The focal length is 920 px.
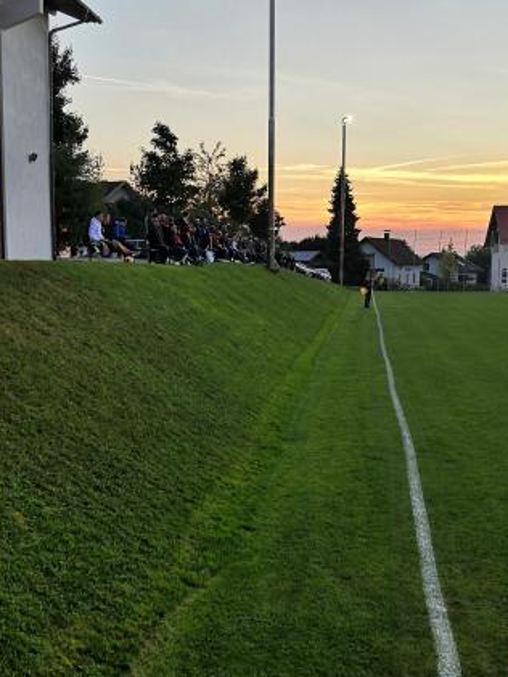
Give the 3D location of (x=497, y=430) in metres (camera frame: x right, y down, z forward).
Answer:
(3.95, 1.50, 14.95)

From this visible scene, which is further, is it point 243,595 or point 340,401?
point 340,401

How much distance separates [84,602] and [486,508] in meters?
5.17

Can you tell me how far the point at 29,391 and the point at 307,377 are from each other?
11.6 metres

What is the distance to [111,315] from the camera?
1555 centimetres

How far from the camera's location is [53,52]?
179 ft

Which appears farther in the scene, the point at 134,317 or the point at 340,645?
the point at 134,317

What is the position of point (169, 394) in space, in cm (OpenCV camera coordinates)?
(-124, 83, 1348)

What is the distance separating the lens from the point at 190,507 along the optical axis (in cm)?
970

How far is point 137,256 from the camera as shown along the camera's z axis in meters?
35.9

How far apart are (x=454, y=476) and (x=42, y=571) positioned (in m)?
6.33

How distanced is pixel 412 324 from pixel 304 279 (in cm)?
1158

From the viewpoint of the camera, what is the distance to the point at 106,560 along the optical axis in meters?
7.59

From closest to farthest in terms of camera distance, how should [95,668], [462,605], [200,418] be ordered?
[95,668]
[462,605]
[200,418]

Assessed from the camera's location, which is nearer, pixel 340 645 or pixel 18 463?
pixel 340 645

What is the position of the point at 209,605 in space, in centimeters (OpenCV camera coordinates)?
(-36, 215, 728)

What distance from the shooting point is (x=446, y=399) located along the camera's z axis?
717 inches

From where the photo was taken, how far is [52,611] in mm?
6398

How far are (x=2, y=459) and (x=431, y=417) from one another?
9.47 metres

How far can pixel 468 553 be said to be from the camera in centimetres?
863

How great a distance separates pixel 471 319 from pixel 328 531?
3532cm

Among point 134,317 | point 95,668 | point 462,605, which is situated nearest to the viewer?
point 95,668

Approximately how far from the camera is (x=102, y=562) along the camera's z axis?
752 cm
